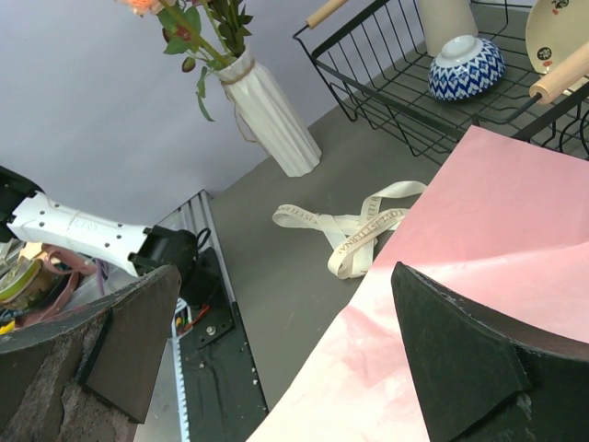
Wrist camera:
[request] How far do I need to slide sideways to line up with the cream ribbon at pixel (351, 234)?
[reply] right: 0.088 m
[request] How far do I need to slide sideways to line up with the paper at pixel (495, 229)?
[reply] right: 0.214 m
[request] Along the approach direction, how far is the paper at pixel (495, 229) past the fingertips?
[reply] about 0.154 m
